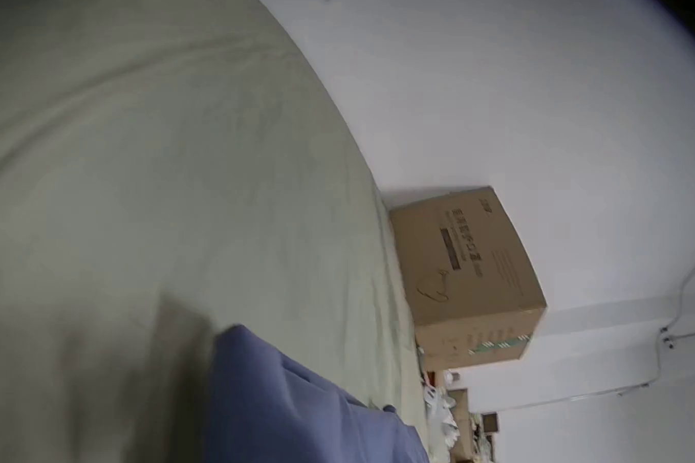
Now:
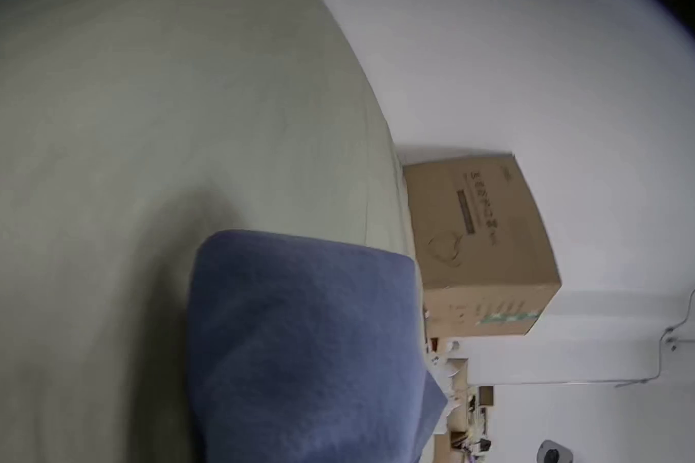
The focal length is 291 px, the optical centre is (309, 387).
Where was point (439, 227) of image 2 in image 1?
[426, 266]
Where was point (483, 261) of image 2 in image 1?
[470, 294]
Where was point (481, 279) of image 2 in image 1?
[469, 312]
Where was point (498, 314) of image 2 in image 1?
[490, 343]
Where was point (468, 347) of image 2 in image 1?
[466, 377]
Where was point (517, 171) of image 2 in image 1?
[496, 203]
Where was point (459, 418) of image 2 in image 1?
[464, 447]
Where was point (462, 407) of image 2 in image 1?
[466, 436]
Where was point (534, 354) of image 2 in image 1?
[534, 376]
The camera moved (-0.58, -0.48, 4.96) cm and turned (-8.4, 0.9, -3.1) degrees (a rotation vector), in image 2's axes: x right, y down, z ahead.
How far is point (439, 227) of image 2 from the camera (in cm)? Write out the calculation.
Match in image 1: (426, 266)
Lens distortion: too large to triangulate
Depth by eye ≈ 84.8 cm
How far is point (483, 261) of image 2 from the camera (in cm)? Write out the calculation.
Match in image 1: (470, 294)
Lens distortion: too large to triangulate
Depth by eye ≈ 77.6 cm
